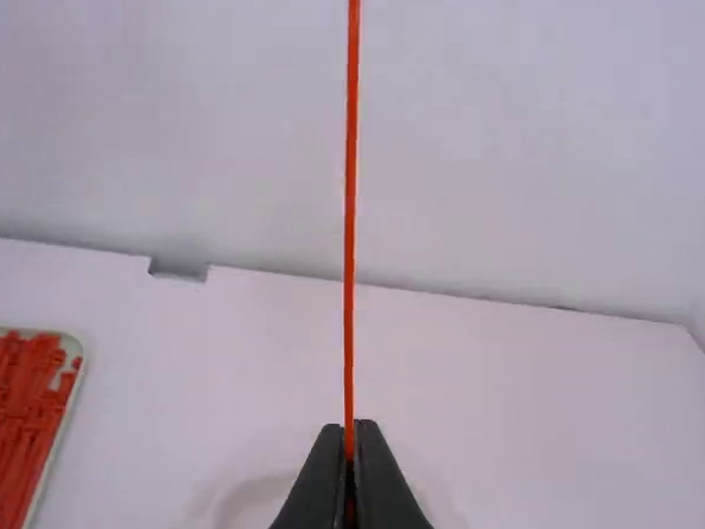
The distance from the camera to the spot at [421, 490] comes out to 403 mm.
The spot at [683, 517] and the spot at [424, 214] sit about 445 mm from each other.
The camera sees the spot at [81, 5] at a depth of 389 mm.
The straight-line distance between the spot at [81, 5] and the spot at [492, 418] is 566 mm.
